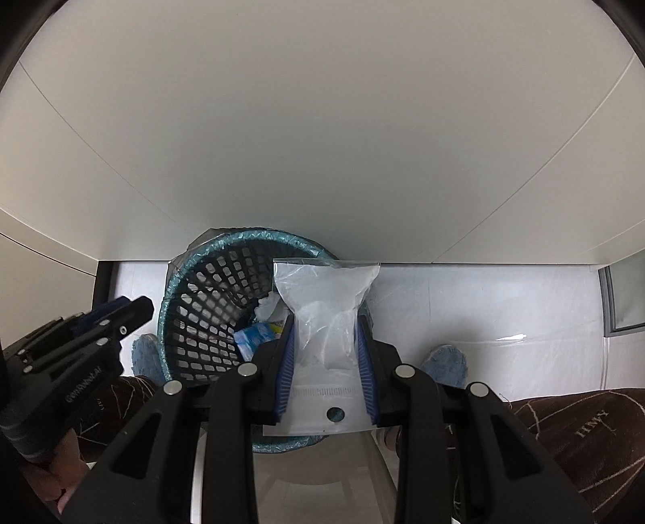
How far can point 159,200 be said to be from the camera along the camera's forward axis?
0.695 feet

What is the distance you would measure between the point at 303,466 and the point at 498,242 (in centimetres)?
59.4

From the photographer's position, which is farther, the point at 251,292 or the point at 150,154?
the point at 251,292

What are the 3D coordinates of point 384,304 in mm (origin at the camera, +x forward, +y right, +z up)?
(513, 117, -88)

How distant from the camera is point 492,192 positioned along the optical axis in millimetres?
191

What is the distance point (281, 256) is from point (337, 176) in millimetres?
155

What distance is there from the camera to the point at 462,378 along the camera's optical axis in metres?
0.42

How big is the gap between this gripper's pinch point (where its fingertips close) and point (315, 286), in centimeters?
2.5

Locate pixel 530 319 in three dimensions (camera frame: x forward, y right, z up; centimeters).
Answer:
(48.8, 53.7, -15.2)

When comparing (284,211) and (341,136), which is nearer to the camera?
(341,136)

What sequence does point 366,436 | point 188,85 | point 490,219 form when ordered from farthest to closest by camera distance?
point 366,436 → point 490,219 → point 188,85

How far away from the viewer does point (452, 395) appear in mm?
68

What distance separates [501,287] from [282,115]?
61.3 centimetres

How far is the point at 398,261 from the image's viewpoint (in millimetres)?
412

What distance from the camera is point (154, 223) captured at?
0.26 metres

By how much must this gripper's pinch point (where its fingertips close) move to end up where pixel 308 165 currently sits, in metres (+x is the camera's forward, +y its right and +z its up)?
(0.047, -0.017, 0.109)

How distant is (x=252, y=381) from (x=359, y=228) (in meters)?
0.24

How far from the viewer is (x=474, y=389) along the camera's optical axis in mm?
62

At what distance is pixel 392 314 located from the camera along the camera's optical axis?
508mm

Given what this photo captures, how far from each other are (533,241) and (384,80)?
0.36 m

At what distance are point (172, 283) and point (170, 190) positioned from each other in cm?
12.8

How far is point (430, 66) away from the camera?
8.7 centimetres

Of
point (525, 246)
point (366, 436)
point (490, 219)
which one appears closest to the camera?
point (490, 219)

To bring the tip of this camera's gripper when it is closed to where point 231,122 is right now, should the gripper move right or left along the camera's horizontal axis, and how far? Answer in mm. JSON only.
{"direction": "left", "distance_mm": 62}

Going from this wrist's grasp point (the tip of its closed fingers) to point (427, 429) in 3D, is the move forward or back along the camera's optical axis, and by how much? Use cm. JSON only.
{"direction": "back", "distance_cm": 7.9}

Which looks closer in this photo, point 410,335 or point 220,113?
point 220,113

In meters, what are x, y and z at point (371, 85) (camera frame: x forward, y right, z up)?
(0.104, 0.022, 0.093)
